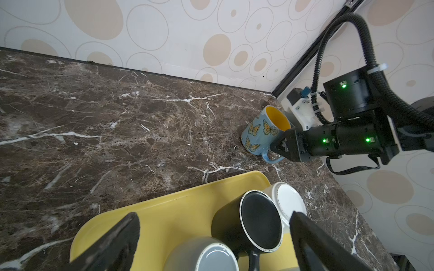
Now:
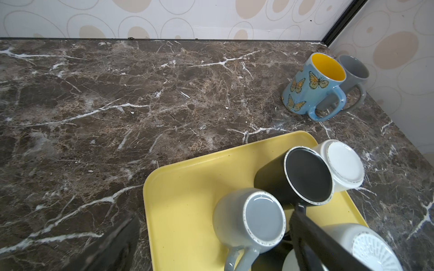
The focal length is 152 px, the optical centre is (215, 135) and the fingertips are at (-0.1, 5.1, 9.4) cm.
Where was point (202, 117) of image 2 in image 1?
[161, 153]
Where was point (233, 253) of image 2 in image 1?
out of view
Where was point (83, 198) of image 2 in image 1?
out of view
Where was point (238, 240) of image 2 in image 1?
out of view
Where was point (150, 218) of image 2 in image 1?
out of view
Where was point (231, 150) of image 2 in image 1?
[189, 191]
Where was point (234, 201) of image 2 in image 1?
[187, 257]
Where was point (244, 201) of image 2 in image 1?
[197, 257]
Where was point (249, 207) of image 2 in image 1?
[202, 264]
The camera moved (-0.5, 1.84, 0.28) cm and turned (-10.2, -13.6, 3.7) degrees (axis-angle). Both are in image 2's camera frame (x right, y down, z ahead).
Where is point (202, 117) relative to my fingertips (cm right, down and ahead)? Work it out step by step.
Same point in image 1: (161, 153)
Lens distortion: small, but non-square pixels can throw off triangulation
Estimated depth ≈ 34.2 cm
Right of the camera ≈ -2.9 cm
Down from the camera ≈ -3.8 cm
From the fingertips = (right, down, depth) - fingertips = (-2.9, -3.8, 34.2) - (-0.1, 5.1, 9.4) = (-2.8, -8.9, 24.8) cm
Would the fingertips close on that exact spot? no
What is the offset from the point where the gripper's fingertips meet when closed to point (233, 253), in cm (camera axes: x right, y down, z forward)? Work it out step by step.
Same point in image 1: out of view, so can't triangulate
Estimated depth ≈ 19.9 cm
Right of the camera ≈ 2.4 cm
Down from the camera ≈ 14.5 cm
From the fingertips = (right, down, depth) - fingertips = (2.4, 14.5, 19.9) - (-0.1, 5.1, 9.4) = (2.5, 9.4, 10.5) cm
Would the fingertips close on that exact spot? no
